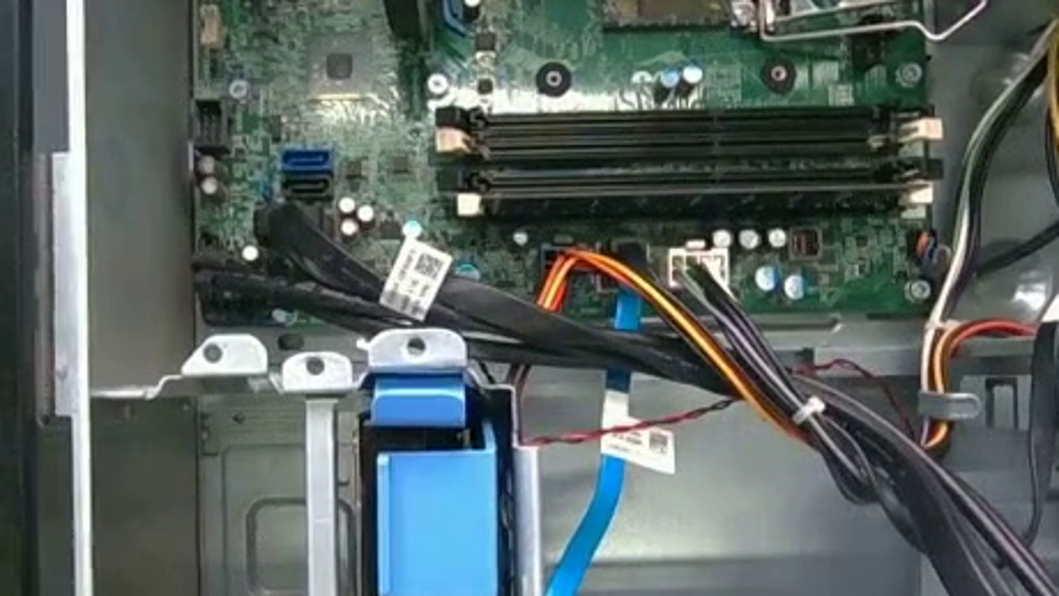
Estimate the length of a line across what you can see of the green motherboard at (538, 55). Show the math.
True span: about 24.5 cm
Opposite edges: (194, 55), (924, 55)
Span in the image = 924 - 194 = 730 px
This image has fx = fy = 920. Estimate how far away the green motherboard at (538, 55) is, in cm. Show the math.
Depth = focal length * true span / span in the image = 920 * 24.5 / 730 = 30.9 cm
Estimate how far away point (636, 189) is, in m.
0.29
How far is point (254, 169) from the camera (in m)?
0.31
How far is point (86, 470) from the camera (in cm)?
15.5
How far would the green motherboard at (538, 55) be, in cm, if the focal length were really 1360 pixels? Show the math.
Depth = focal length * true span / span in the image = 1360 * 24.5 / 730 = 45.6 cm
